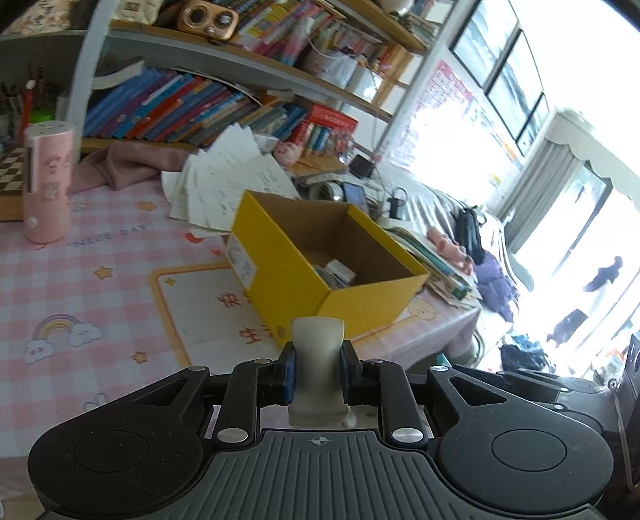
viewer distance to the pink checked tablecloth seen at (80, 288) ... 282 millimeters
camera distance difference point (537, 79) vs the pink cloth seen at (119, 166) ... 1188 millimeters
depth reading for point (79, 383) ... 204 millimeters
